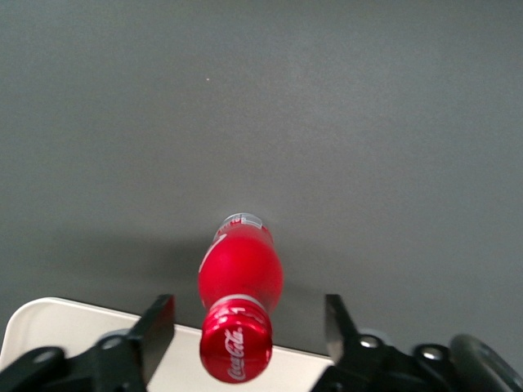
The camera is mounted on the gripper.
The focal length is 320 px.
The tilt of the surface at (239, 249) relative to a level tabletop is 75 deg.
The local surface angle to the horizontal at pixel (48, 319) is 2 deg.
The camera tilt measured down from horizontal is 84 deg.
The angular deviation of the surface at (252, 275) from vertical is 16 deg.
